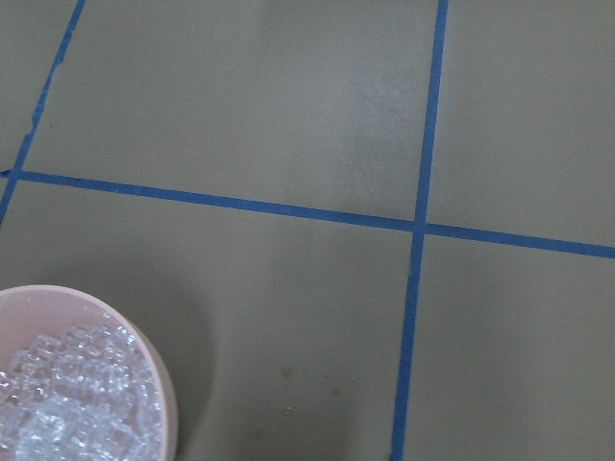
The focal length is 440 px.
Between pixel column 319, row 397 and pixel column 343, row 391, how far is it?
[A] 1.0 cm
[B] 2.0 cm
[B]
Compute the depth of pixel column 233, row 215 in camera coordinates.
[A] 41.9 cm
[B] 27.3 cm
[A]
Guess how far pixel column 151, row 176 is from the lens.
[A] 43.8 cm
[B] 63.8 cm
[A]
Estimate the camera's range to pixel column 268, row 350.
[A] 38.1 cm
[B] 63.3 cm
[A]
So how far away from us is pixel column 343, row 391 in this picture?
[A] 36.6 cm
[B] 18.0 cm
[A]
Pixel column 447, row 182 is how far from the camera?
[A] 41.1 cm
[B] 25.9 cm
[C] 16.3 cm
[A]
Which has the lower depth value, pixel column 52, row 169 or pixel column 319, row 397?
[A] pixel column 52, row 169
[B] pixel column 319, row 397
[B]
